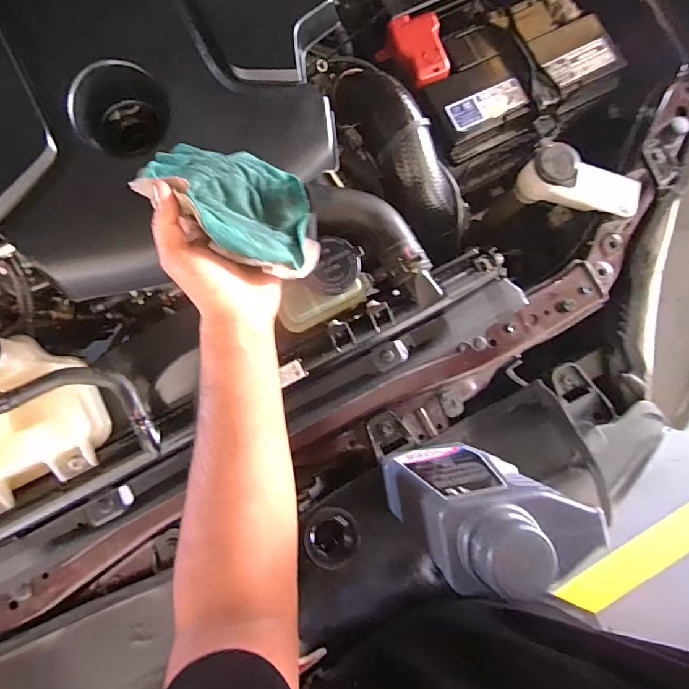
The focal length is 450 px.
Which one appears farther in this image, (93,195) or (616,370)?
(616,370)

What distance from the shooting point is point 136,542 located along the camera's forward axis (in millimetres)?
485

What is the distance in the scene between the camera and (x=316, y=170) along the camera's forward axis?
1.621 ft

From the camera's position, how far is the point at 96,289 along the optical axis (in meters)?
0.468

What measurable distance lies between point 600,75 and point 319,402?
576mm

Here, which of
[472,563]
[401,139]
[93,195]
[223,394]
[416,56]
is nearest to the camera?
[472,563]

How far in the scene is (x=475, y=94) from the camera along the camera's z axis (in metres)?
0.577

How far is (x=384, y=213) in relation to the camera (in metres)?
0.516

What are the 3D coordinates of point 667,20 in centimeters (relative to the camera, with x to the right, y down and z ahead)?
(42.2, -42.7, 58.6)

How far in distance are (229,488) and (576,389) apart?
43.1 centimetres

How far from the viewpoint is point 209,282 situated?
332 mm

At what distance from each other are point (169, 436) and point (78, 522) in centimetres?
13.0

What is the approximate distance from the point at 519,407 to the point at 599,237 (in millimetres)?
243

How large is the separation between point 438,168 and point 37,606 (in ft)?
2.099

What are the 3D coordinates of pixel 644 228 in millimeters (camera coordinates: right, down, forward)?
(369, -145, 567)

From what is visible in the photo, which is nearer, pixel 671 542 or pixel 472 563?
pixel 472 563

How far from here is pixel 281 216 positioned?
16.25 inches

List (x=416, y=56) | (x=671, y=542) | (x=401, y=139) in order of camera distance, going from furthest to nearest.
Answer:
(x=671, y=542) → (x=416, y=56) → (x=401, y=139)

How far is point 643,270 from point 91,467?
67.6 centimetres

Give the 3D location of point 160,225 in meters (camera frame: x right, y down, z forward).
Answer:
(-0.140, -0.091, 0.327)

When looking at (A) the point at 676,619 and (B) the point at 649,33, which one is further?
(A) the point at 676,619

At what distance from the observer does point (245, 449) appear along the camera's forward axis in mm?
355

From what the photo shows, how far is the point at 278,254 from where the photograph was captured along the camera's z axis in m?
0.373
